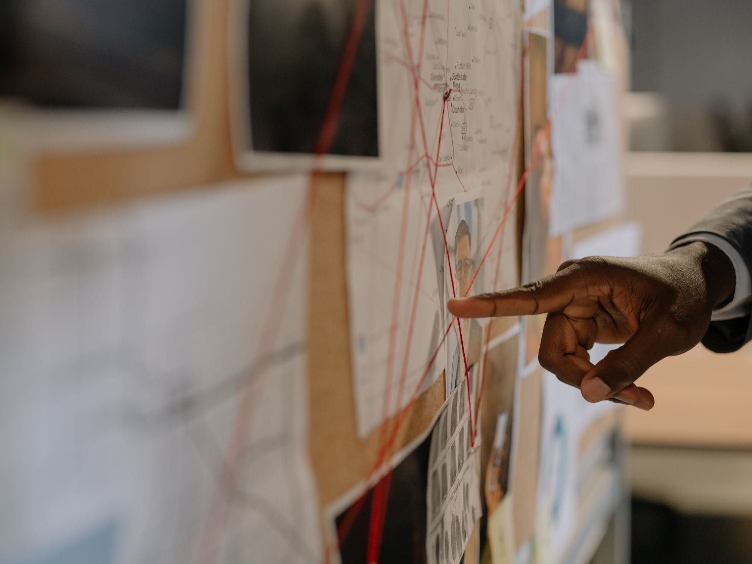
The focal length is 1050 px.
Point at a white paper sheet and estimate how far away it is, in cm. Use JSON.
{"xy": [585, 147], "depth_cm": 89.4}
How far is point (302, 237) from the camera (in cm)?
48.1
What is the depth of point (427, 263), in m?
0.582
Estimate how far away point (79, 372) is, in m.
0.403
